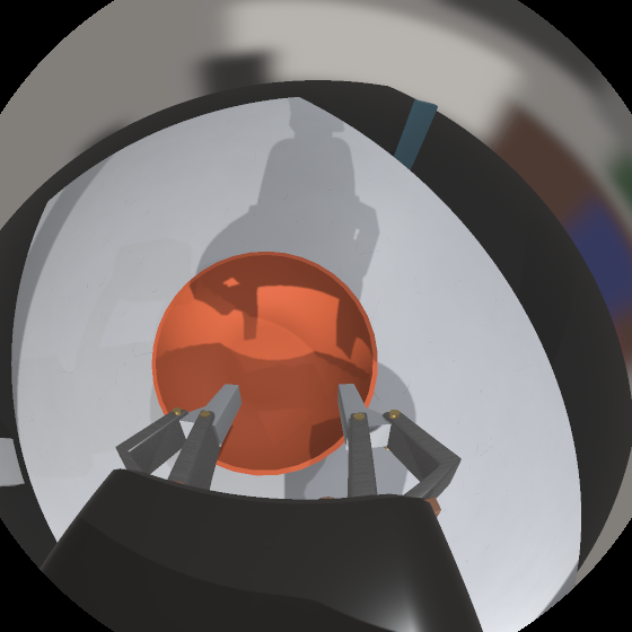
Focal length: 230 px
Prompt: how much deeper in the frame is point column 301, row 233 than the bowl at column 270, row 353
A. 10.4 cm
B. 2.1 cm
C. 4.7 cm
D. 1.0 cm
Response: C

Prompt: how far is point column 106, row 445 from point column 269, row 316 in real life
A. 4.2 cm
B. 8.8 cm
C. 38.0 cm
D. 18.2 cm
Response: D

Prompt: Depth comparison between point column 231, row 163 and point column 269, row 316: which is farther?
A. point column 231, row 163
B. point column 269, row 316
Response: A

